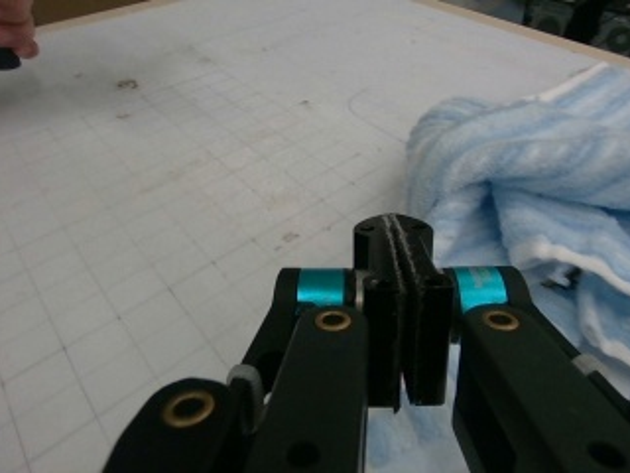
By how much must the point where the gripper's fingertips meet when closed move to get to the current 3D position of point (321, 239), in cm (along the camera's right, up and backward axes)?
(-1.3, 0.7, -11.3)

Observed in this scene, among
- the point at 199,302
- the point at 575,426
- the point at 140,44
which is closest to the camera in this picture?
the point at 575,426

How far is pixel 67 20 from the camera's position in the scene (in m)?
0.484

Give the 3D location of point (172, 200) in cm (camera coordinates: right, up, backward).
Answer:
(-8.3, 2.1, -25.5)

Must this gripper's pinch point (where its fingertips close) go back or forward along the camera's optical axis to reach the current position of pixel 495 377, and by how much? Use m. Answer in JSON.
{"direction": "back", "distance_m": 0.053}

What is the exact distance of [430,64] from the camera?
371mm

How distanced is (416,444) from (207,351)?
9.1 cm

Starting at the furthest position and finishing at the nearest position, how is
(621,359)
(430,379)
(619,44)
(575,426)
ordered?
(619,44)
(621,359)
(430,379)
(575,426)

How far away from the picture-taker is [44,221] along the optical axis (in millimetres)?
249

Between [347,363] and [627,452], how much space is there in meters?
0.034

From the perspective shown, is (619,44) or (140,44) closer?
(140,44)

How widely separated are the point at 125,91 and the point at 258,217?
0.202m

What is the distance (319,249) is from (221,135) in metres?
0.134

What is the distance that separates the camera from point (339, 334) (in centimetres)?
6.8

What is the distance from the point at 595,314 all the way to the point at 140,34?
0.473m

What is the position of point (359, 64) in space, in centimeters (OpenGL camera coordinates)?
(4.0, 15.3, -37.7)

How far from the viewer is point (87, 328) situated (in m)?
0.196

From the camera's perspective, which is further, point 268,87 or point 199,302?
point 268,87

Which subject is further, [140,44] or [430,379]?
[140,44]

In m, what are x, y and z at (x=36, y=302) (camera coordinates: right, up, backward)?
(-0.130, -0.031, -0.208)

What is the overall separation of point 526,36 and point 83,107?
1.430ft

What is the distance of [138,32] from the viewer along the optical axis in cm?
45.3

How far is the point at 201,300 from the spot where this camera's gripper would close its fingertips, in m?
0.115

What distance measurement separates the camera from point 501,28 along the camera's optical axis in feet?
1.498

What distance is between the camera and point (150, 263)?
221mm

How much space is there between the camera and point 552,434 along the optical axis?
47mm

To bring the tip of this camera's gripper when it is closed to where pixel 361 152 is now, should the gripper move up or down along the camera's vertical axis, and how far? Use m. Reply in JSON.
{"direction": "up", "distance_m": 0.063}
